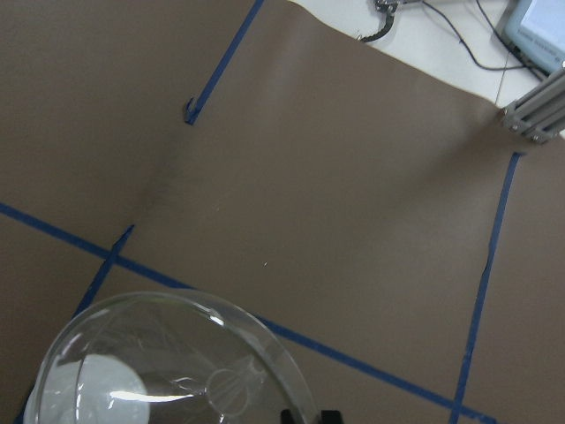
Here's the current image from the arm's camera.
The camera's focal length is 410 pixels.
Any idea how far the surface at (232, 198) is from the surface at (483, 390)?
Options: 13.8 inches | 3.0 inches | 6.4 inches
13.8 inches
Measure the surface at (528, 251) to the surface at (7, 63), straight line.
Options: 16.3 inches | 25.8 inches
25.8 inches
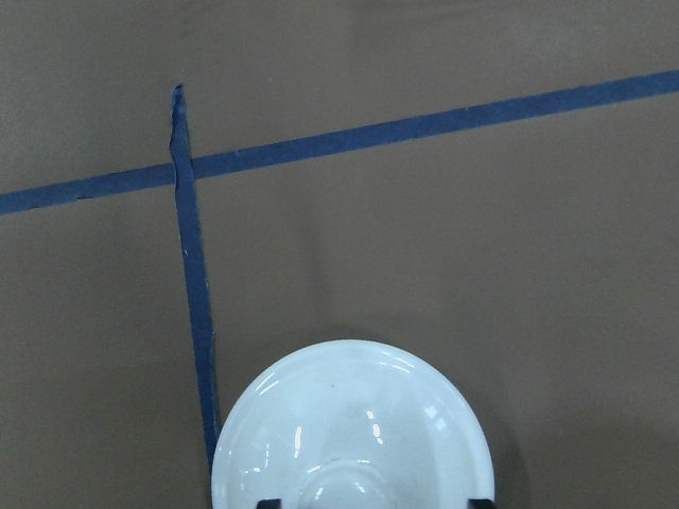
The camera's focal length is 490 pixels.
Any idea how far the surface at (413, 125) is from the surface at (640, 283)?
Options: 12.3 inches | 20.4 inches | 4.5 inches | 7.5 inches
4.5 inches
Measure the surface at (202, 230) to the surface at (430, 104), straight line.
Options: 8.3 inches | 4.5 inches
4.5 inches
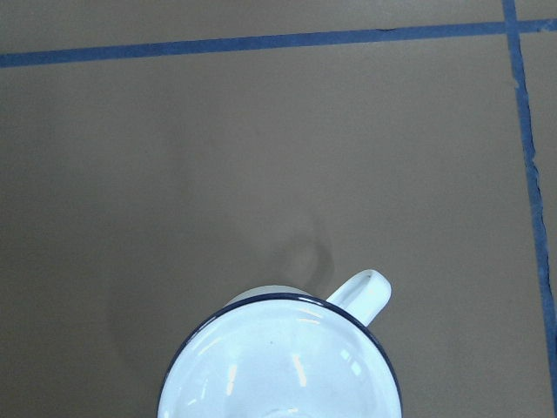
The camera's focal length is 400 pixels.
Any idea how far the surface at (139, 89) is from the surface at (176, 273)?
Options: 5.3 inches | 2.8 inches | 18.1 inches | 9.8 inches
5.3 inches
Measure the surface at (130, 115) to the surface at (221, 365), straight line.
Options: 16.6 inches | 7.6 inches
7.6 inches
